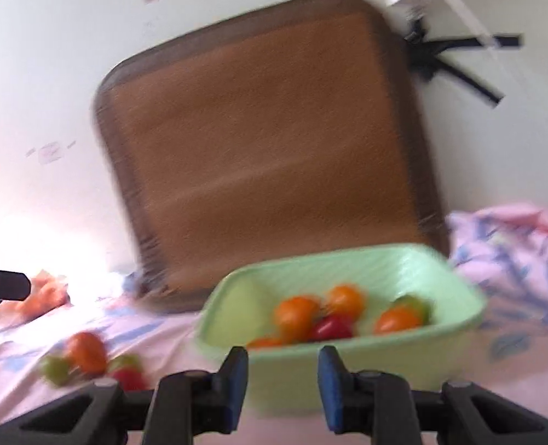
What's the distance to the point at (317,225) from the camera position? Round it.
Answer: 0.48 meters
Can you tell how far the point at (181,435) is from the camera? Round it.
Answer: 0.07 meters
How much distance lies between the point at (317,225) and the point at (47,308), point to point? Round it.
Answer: 0.39 meters
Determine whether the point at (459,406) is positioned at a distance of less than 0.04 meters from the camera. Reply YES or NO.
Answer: NO
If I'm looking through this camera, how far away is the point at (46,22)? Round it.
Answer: 0.48 meters
